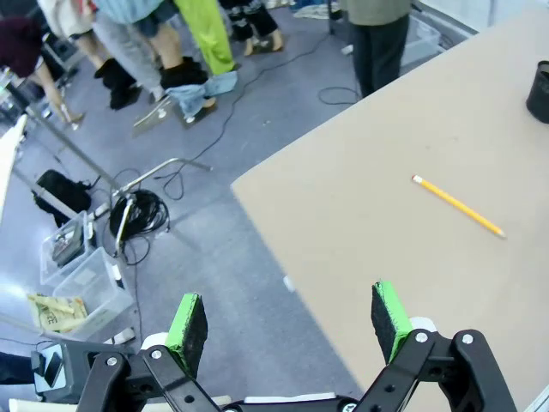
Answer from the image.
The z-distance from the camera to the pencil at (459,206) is 41.6cm.
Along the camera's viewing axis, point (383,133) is 52.2cm out.
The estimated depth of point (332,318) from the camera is 40.3cm.
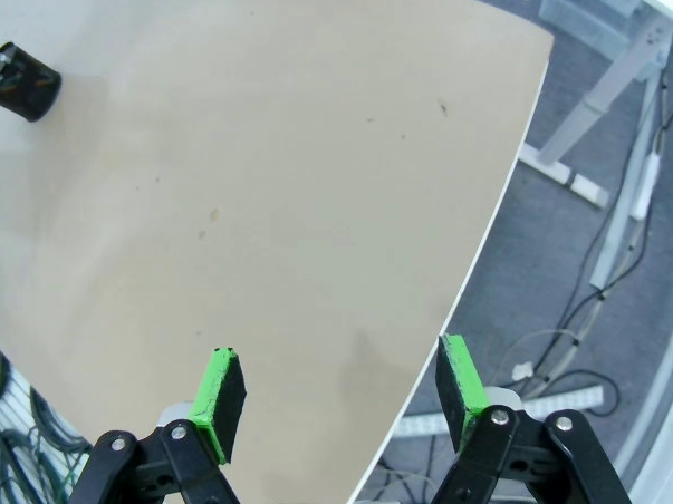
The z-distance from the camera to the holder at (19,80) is 36.1cm.
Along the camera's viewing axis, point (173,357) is 34.8cm out.
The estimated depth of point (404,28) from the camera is 35.4cm.
